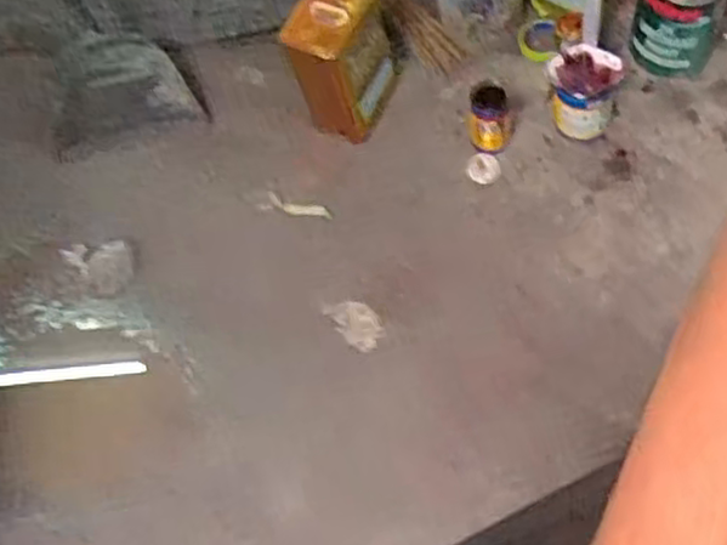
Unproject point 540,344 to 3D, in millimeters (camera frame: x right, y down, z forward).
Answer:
(290, 117, 1372)

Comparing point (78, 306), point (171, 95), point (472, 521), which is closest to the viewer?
point (472, 521)

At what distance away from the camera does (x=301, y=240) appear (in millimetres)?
1460

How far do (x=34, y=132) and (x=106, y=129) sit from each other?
115mm

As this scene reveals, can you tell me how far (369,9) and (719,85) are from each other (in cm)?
64.4

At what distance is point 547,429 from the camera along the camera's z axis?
4.239 ft

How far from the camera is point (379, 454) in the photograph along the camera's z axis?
131.4cm

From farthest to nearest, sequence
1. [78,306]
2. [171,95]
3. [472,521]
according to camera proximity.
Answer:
[171,95] → [78,306] → [472,521]

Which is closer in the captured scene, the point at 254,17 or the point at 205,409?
the point at 205,409

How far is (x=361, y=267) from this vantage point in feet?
4.731

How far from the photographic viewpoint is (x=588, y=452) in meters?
1.268

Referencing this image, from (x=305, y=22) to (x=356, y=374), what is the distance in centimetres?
54.8

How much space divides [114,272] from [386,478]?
0.529 meters

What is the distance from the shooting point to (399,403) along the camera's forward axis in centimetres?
134.4

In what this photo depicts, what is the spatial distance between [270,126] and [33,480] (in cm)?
65.5

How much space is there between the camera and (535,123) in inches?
59.66

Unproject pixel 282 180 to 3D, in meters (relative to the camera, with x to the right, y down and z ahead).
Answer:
(-0.131, -0.157, 1.499)

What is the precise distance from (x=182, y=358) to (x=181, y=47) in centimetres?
54.5

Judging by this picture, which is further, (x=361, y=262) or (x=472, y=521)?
(x=361, y=262)

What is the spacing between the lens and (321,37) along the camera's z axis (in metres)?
1.336

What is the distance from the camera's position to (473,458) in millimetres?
1289

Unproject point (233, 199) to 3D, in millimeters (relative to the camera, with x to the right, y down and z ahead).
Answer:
(-205, -121, 1474)

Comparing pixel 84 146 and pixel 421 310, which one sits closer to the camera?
pixel 421 310
